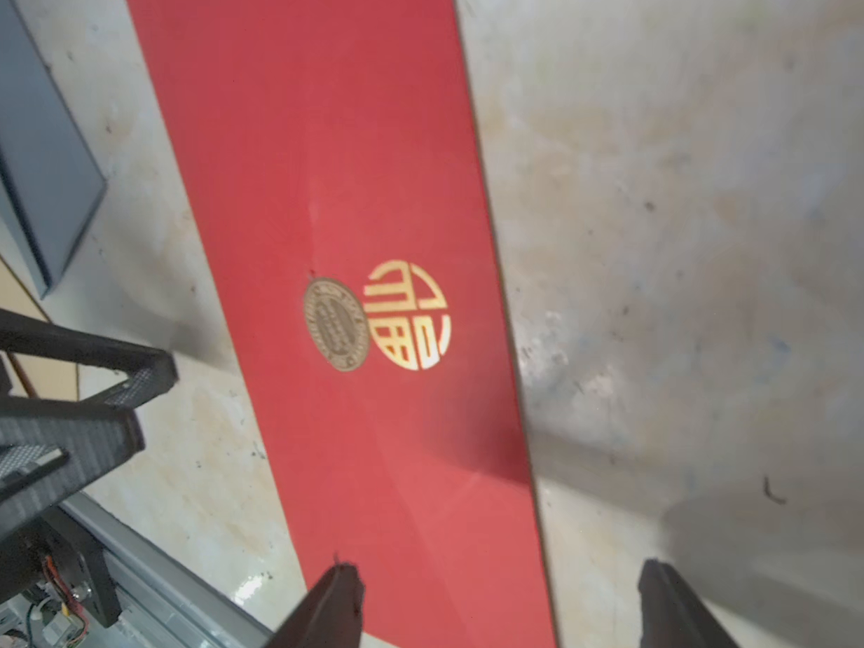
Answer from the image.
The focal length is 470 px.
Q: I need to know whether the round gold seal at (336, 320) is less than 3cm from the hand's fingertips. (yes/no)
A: no
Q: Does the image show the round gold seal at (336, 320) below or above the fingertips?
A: above
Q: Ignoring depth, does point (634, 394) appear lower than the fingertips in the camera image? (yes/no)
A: no
